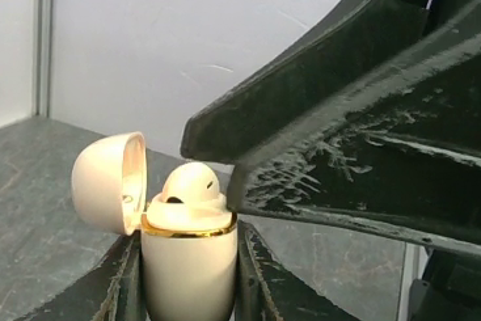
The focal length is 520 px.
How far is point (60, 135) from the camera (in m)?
0.930
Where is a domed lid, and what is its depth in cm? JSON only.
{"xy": [110, 169], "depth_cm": 11.0}
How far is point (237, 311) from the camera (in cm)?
12.3
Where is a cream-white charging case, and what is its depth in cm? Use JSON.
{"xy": [189, 239], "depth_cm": 10.8}
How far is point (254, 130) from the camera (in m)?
0.164
